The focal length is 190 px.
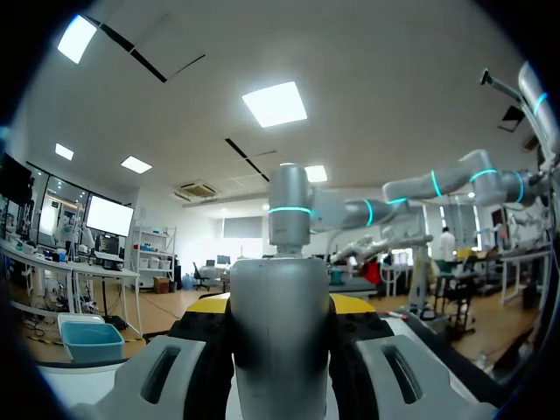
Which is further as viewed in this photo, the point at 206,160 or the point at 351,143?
the point at 206,160

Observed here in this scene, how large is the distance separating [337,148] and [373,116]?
0.836 m

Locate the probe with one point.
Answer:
[280, 332]

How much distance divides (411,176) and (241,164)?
11.381 feet

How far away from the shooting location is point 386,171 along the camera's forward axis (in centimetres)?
319.0

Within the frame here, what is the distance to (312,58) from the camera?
3.969 feet

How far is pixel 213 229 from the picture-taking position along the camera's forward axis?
19.219ft

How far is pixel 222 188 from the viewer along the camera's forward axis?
416.1 cm

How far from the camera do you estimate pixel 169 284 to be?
12.103 ft

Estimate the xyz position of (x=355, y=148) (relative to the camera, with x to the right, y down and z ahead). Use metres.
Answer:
(1.101, -1.059, 2.589)

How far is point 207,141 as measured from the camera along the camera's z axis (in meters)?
2.419

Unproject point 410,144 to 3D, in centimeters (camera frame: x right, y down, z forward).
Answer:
(198.2, -112.9, 225.9)

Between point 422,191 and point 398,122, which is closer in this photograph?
point 422,191

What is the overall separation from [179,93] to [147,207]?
11.946 feet

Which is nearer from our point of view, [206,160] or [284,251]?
[284,251]

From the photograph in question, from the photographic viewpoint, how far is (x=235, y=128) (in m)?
2.202

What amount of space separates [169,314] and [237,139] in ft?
9.483

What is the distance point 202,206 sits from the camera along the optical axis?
496.8cm
